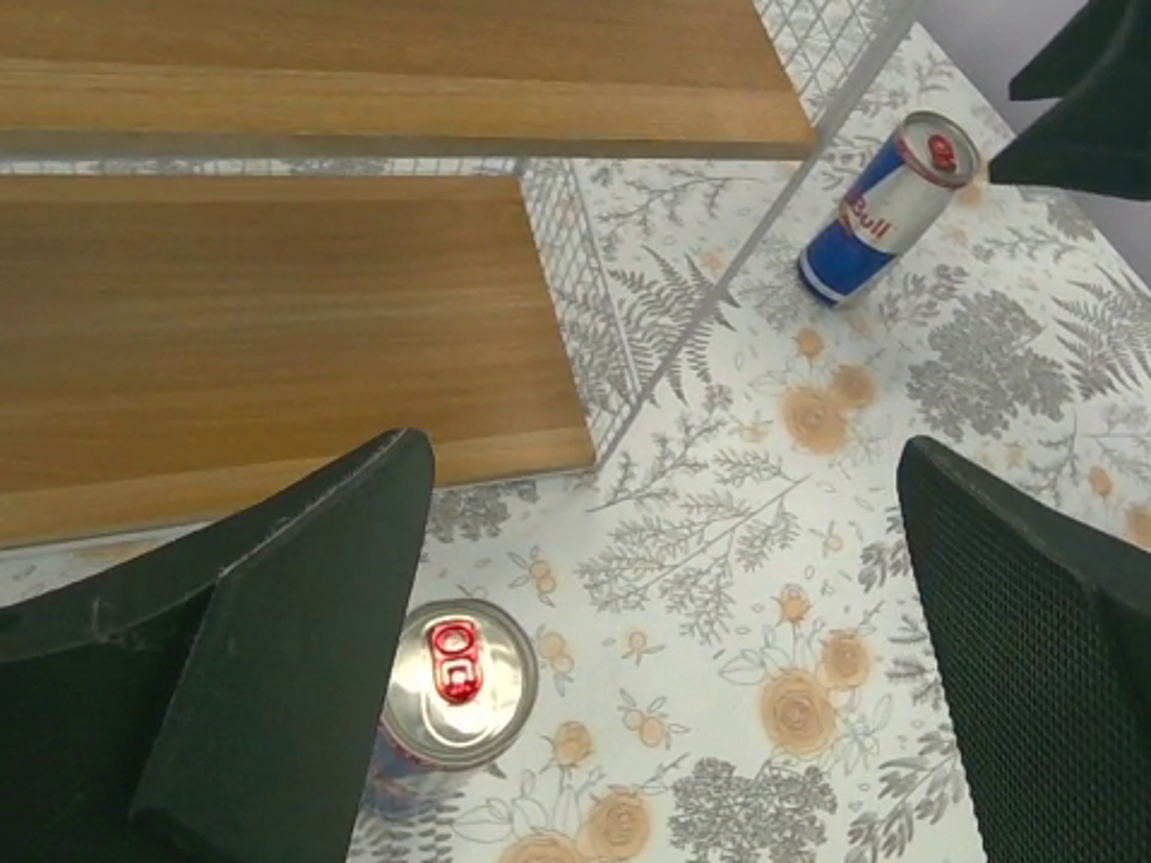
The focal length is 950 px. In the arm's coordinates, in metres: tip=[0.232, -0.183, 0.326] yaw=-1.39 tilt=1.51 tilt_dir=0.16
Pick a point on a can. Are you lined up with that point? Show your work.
Can: at (928, 157)
Where the gripper would land if lowered straight down: (445, 723)
Error right in the image ≈ 0.221 m
Error up in the image ≈ 0.317 m
Image right, in the arm's axes = (cos(yaw), sin(yaw)) = (cos(-1.39), sin(-1.39)) = (0.180, -0.984)
Image up, in the arm's axes = (-sin(yaw), cos(yaw)) = (0.984, 0.180)
Move = error right × image right + error up × image up = 0.221 × (0.180, -0.984) + 0.317 × (0.984, 0.180) = (0.352, -0.160) m
Goal = tip + move = (0.232, -0.183) + (0.352, -0.160) = (0.584, -0.343) m
Distance to move = √(0.352² + (-0.160)²) = 0.387 m
Lined up (within 0.02 m)? 0.387 ≥ 0.02, so no
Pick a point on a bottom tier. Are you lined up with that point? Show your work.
Bottom tier: at (152, 349)
Where the gripper would land if lowered straight down: (445, 723)
Error right in the image ≈ -0.139 m
Error up in the image ≈ 0.178 m
Image right, in the arm's axes = (cos(yaw), sin(yaw)) = (cos(-1.39), sin(-1.39)) = (0.180, -0.984)
Image up, in the arm's axes = (-sin(yaw), cos(yaw)) = (0.984, 0.180)
Move = error right × image right + error up × image up = -0.139 × (0.180, -0.984) + 0.178 × (0.984, 0.180) = (0.150, 0.169) m
Goal = tip + move = (0.232, -0.183) + (0.150, 0.169) = (0.382, -0.014) m
Distance to move = √(0.150² + 0.169²) = 0.226 m
Lined up (within 0.02 m)? 0.226 ≥ 0.02, so no
